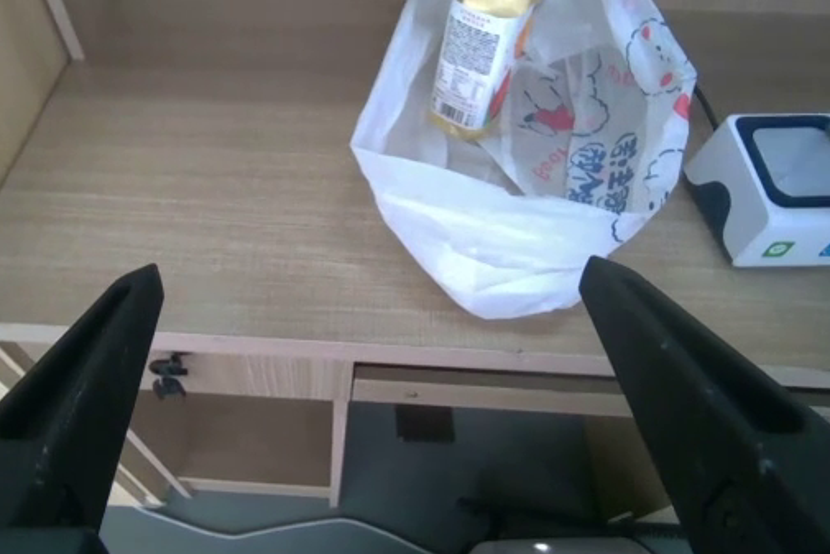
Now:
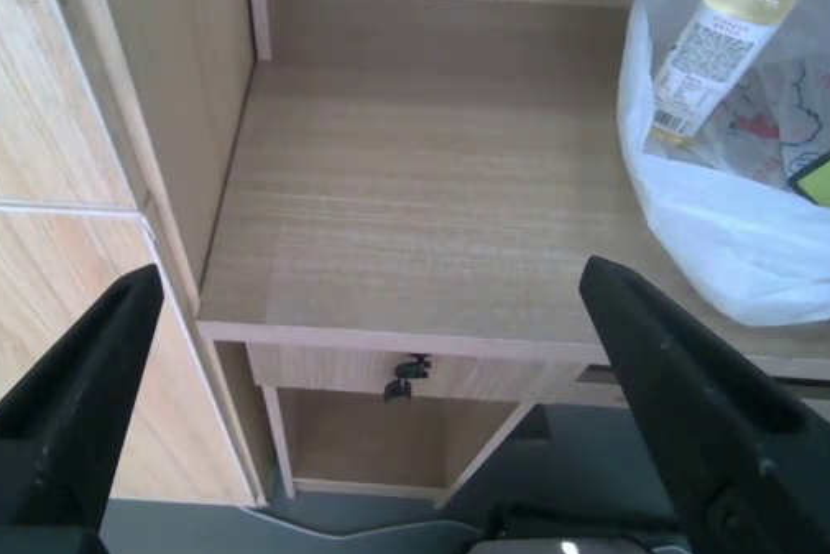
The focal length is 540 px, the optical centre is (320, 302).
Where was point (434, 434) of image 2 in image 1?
[325, 433]
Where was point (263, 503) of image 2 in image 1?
[157, 503]
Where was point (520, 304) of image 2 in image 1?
[257, 300]
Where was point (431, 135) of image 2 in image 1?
[223, 133]
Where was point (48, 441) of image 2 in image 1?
on the gripper
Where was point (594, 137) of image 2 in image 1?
hidden
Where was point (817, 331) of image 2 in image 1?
[550, 322]
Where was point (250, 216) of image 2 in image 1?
[17, 215]
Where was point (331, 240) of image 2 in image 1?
[88, 239]
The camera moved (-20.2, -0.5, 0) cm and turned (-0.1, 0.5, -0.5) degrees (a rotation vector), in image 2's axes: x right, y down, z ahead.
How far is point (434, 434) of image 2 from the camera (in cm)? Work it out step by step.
Match in image 1: (325, 433)
Lens distortion: small
Without the rotation = (325, 433) rotated by (0.1, -0.5, 0.5) degrees = (319, 432)
Disparity in x = 319 - 434 = -115 px
Pixels from centre = 319 - 320 = -1 px
Depth = (focal length * move right - pixels from centre * move ahead) / disparity = (540 * (-20.2) - (-1) * 0) / (-115) = (-10908 - 0) / (-115) = -10908 / (-115) = 94.9 cm
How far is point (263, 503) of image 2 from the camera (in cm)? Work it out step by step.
Match in image 1: (157, 503)
Lens distortion: small
Without the rotation = (157, 503) rotated by (0.1, -0.5, 0.5) degrees = (150, 501)
Disparity in x = 150 - 263 = -113 px
Pixels from centre = 150 - 320 = -170 px
Depth = (focal length * move right - pixels from centre * move ahead) / disparity = (540 * (-20.2) - (-170) * 0) / (-113) = (-10908 - 0) / (-113) = -10908 / (-113) = 96.5 cm
